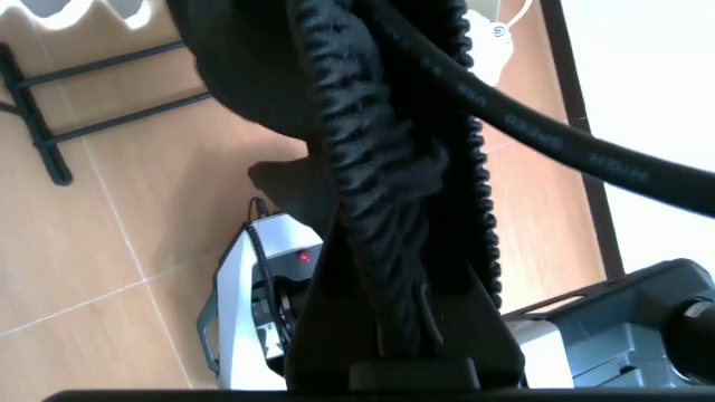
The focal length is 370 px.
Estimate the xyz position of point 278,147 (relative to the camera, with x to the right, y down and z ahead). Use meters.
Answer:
(-0.248, -0.169, 1.187)

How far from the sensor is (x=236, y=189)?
1.16 meters

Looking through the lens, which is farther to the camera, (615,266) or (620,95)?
(615,266)

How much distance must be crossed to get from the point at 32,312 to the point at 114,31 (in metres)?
0.84

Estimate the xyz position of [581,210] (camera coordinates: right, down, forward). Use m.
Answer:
(0.976, 0.047, 1.556)

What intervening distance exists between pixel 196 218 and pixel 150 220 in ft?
0.43

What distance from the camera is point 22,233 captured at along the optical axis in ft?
3.33

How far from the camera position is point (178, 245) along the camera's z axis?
112.1 centimetres

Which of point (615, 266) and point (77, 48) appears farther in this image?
point (615, 266)

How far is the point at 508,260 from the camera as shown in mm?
1457

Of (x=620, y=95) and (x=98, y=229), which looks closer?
(x=98, y=229)

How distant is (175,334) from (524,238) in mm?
1325

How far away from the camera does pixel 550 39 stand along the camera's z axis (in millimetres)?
1447

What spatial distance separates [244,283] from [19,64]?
2.838 feet

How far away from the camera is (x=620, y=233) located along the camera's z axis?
4.921 ft

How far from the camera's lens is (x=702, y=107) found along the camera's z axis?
42.24 inches

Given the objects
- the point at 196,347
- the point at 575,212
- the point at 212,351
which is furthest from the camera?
the point at 575,212

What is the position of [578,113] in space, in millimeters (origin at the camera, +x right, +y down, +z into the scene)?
(898, -347, 1453)

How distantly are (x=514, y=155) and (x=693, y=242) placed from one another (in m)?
0.68

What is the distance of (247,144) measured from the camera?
1161 mm

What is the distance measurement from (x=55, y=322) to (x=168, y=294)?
309 millimetres

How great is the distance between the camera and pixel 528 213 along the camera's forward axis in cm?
148.2

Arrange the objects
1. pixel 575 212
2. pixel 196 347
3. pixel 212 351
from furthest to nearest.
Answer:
pixel 575 212, pixel 196 347, pixel 212 351
